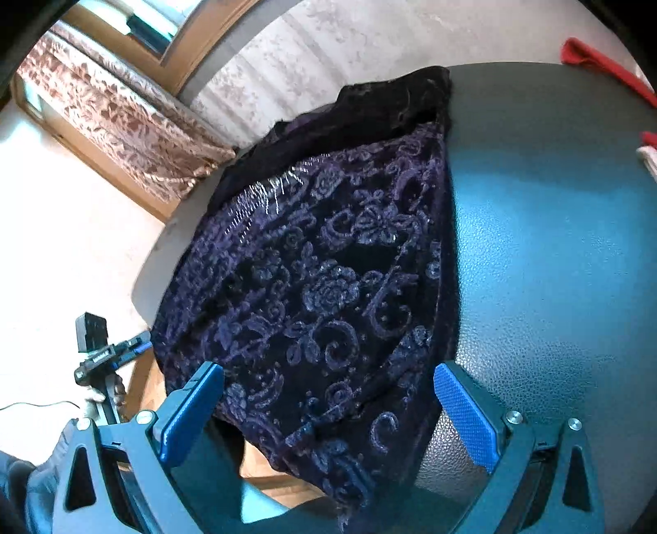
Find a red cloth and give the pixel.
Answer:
[604, 61]

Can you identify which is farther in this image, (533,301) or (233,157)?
(233,157)

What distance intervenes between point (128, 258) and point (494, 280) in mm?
1713

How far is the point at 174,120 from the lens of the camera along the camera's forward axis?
1.675ft

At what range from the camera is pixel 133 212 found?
1.143m

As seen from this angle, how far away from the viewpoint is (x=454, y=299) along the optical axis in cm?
14.3

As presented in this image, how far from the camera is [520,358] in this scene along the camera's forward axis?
10.4 centimetres

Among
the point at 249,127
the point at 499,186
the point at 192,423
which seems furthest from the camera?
the point at 249,127

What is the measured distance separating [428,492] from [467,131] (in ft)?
1.055

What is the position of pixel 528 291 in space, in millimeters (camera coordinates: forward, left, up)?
(118, -119, -3)

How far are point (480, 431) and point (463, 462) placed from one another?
5.8 cm

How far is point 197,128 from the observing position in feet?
1.841

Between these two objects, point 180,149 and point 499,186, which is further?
point 180,149

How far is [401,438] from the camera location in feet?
0.390

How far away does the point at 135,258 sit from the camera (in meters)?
1.214

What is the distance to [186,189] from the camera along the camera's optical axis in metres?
0.759

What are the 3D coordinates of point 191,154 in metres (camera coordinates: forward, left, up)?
(0.644, 0.449, 0.426)

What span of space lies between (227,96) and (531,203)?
725mm
